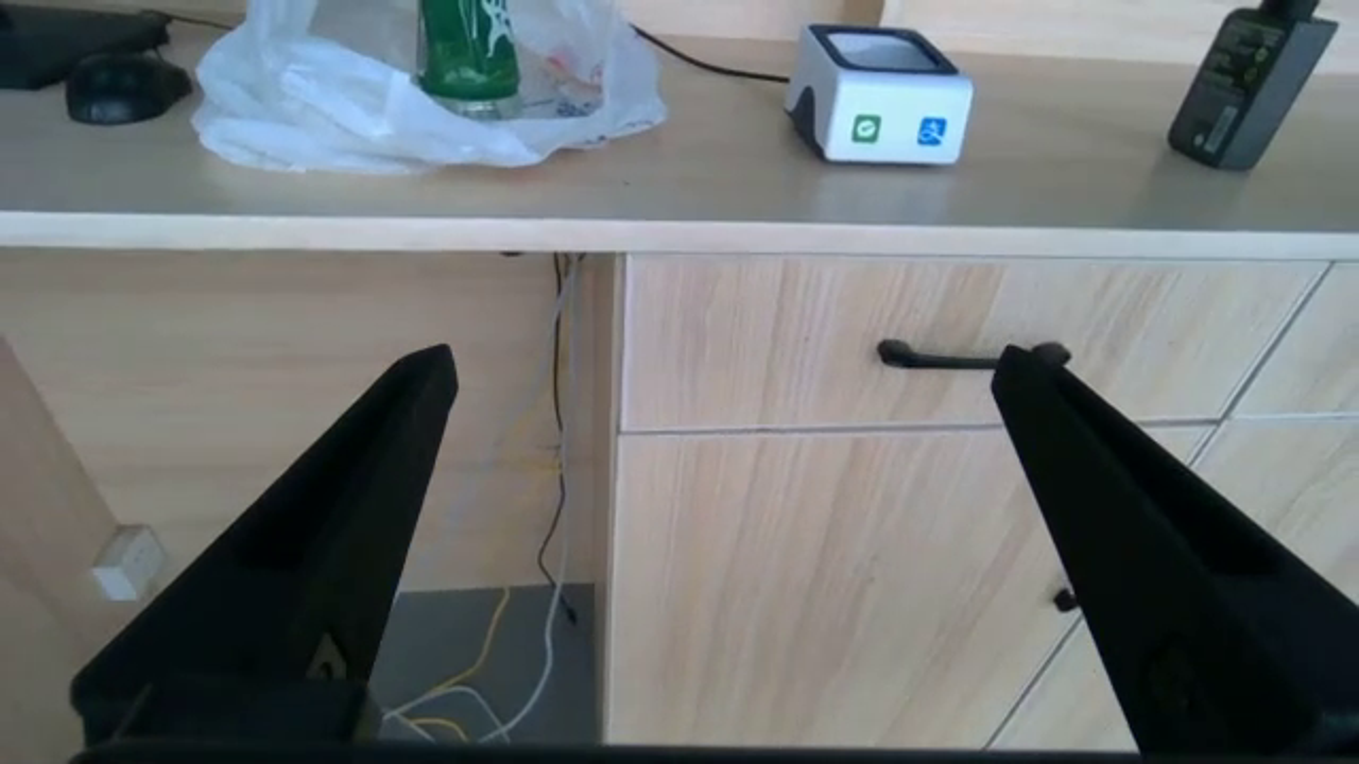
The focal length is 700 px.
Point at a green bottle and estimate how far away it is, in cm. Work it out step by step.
Position in the image: (470, 60)
Edges: (419, 59), (517, 59)
Span in pixels = 517 - 419 = 98 px
True span: about 6.3 cm
Depth = focal length * true span / span in pixels = 700 * 6.3 / 98 = 45.0 cm
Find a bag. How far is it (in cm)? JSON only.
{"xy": [319, 105], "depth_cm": 33.8}
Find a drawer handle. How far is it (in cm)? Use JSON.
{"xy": [899, 353], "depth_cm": 44.3}
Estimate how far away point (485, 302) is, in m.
0.88
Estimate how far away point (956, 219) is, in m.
0.40
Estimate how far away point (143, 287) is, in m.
0.84
